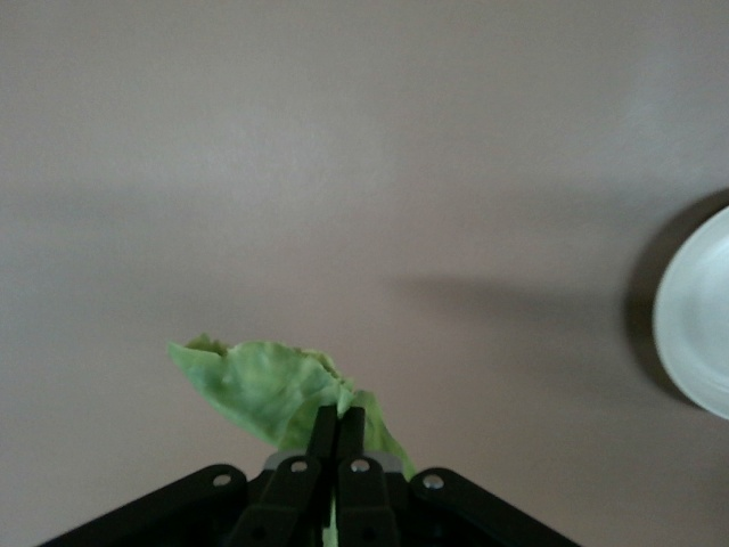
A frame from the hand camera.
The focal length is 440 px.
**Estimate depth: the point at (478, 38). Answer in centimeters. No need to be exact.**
~35 cm.

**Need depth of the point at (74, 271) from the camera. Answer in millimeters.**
~438 mm.

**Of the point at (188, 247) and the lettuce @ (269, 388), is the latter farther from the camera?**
No.

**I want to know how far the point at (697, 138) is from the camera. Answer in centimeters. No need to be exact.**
~34 cm.

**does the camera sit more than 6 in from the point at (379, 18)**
Yes.

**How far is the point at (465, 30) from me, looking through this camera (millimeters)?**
~346 mm.

